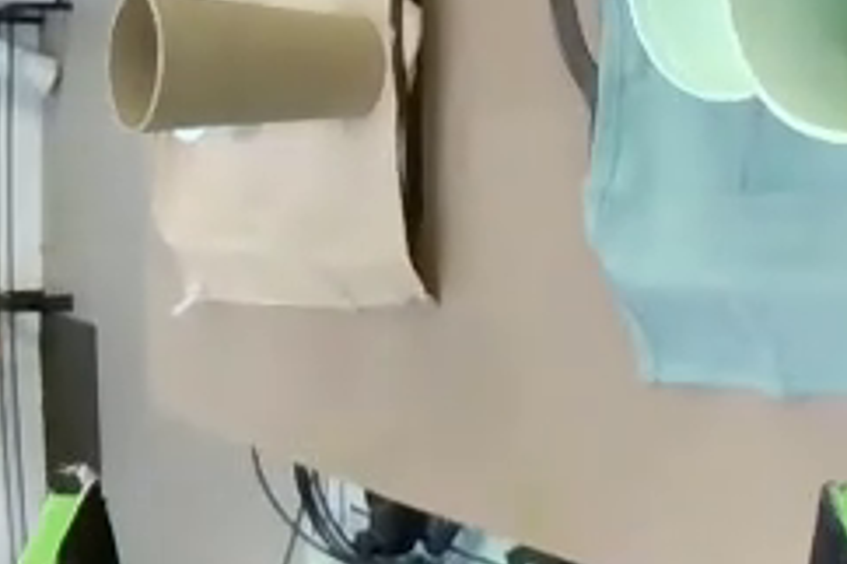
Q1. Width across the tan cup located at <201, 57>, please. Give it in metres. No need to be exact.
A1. roughly 0.07m

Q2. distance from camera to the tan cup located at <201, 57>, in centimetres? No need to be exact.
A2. roughly 71cm

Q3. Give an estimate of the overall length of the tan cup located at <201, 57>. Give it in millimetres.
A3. roughly 170mm

